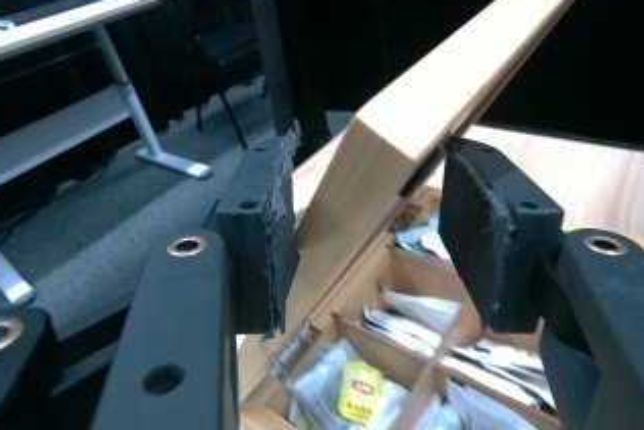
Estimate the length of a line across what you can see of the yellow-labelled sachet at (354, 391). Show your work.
True span ≈ 2.5 cm
Edges: (340, 389), (380, 395)
Span in the image = √((380 − 340)² + (395 − 389)²) = 40 px
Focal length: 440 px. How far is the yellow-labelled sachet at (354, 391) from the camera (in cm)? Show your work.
Distance = focal length × true span / span in the image = 440 × 2.5 / 40 = 27.5 cm
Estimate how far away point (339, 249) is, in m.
0.10
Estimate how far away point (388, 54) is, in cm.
125.8
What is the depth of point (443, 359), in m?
0.25
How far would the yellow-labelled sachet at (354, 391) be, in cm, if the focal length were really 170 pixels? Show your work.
Distance = focal length × true span / span in the image = 170 × 2.5 / 40 = 10.6 cm
